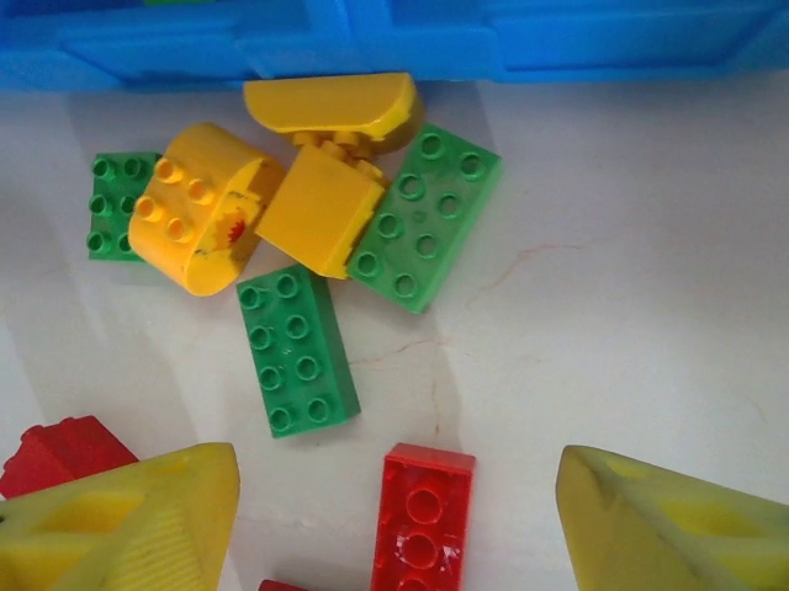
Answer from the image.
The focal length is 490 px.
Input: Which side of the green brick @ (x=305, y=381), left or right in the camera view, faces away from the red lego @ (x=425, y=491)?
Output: left
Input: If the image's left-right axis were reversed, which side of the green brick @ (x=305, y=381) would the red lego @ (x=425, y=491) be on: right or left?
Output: left
